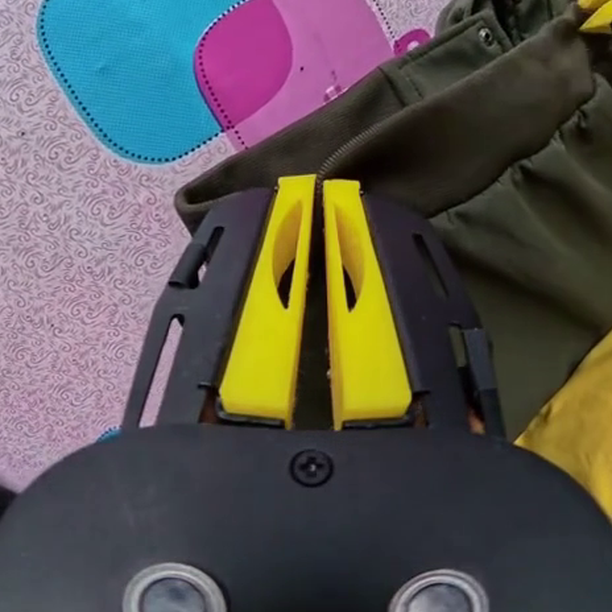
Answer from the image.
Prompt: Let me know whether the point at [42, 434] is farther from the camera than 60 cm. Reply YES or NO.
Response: NO.

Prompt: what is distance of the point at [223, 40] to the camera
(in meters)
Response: 0.190 m.

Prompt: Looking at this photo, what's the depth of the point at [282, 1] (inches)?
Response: 7.5 in.

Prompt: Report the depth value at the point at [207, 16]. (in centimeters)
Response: 17.9 cm.

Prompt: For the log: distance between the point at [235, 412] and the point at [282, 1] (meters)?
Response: 0.253 m.

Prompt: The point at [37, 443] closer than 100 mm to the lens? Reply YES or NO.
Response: NO.

